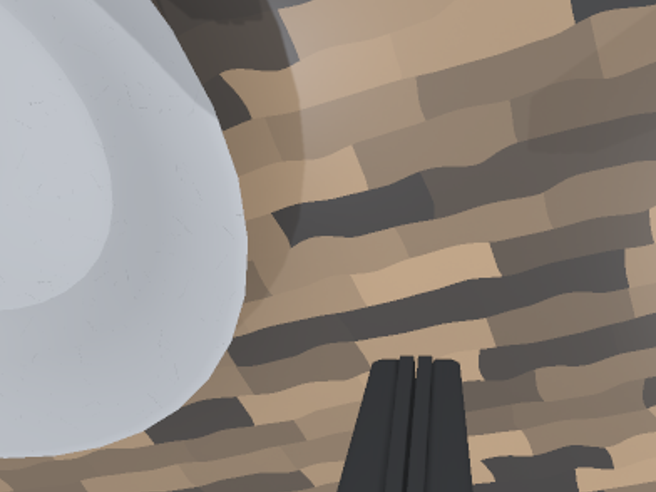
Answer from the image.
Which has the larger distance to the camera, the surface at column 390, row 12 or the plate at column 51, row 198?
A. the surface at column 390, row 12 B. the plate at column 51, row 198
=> B
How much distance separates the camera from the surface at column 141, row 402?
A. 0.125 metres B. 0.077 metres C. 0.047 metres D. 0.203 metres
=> D
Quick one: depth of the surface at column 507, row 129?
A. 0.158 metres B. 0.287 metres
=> A
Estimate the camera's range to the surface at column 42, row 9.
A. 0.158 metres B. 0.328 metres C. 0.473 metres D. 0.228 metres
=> A
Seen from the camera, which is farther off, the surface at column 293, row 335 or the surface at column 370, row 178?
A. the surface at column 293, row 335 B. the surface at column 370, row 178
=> A
